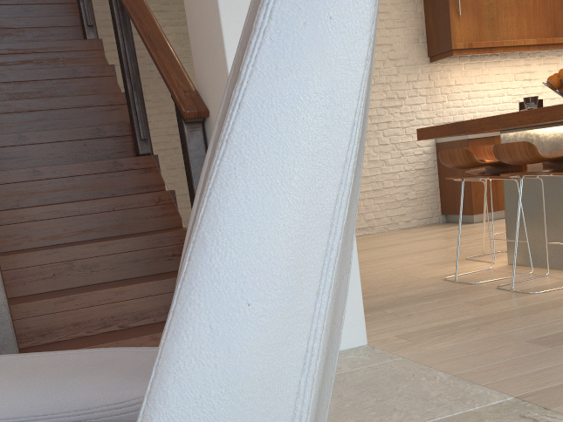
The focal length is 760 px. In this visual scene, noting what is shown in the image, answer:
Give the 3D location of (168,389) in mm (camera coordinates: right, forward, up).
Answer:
(-97, 639, -150)

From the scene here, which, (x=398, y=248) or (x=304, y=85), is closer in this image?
(x=304, y=85)

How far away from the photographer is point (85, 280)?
11.9 ft

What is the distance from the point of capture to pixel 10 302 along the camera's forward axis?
339 centimetres

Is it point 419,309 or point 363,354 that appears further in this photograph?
point 419,309

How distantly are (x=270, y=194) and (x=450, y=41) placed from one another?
7.52m

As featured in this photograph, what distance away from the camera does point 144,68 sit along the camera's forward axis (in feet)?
13.1

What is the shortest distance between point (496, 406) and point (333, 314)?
1665 mm

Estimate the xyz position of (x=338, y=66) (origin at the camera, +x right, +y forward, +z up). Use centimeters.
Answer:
(5, 71, 13)

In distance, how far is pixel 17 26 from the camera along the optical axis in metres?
5.22

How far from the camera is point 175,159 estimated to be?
3.74 meters

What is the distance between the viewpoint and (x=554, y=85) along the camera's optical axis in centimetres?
439

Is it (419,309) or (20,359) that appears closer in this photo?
(20,359)

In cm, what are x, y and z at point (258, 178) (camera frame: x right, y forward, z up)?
(-2, 68, 3)

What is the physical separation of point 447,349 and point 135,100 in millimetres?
2229

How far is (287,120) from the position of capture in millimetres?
692

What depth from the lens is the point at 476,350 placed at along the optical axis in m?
2.87

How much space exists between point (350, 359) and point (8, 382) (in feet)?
6.21

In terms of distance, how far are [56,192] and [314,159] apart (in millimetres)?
3579

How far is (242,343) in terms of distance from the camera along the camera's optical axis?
25.8 inches

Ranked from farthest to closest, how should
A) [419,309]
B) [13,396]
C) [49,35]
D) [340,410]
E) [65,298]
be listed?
[49,35]
[419,309]
[65,298]
[340,410]
[13,396]

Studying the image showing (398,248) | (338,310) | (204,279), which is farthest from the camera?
(398,248)

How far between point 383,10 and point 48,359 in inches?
285
